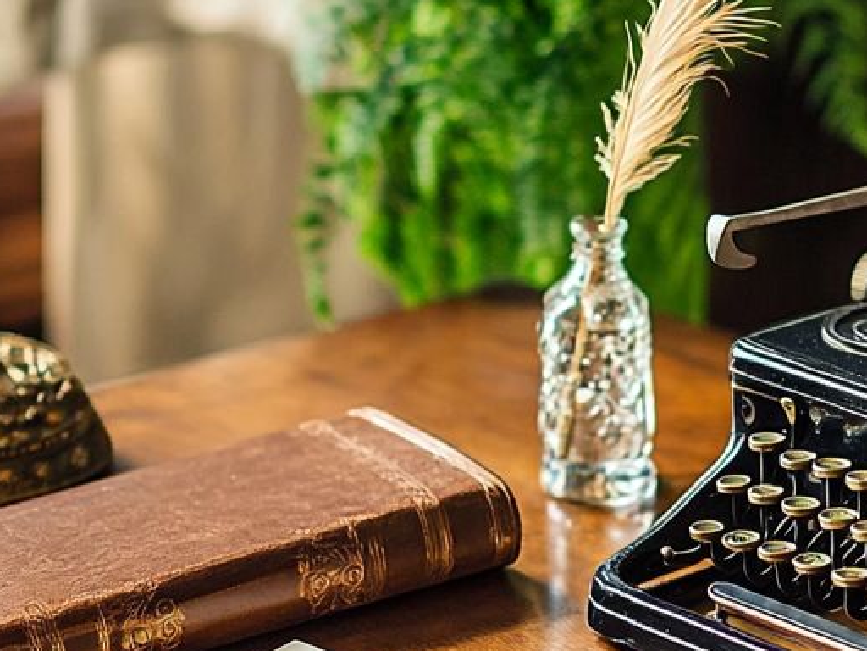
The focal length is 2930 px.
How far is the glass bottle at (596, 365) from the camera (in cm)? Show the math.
Edges: (596, 218), (594, 508)
True span ≈ 19.9 cm
Apparent span = √((596 − 594)² + (508 − 218)²) = 290 px
Depth = focal length × true span / apparent span = 2930 × 19.9 / 290 = 201.1 cm
